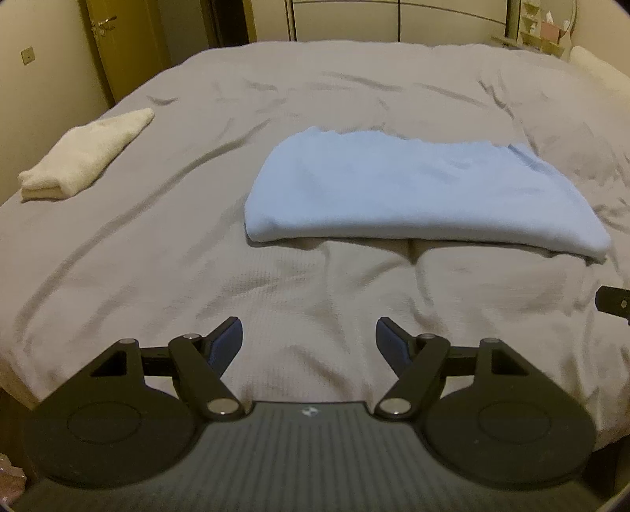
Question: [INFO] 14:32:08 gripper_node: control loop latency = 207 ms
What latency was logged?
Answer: 207 ms

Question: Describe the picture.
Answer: A black gripper faces a bed with a wrinkled grey cover, on which a light blue cloth item lies folded and a smaller white cloth sits off to the left.

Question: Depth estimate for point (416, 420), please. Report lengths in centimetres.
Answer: 6.1 cm

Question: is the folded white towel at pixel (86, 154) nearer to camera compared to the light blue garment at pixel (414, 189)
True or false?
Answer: False

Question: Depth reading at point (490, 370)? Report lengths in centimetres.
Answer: 7.0 cm

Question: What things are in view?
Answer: A bed with a grey cover, a folded light blue cloth item, a folded white cloth, a black two-jawed gripper, a door and a wall switch or socket.

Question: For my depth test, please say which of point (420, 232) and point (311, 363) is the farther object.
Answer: Point (420, 232)

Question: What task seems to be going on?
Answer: Folding laundry on a bed

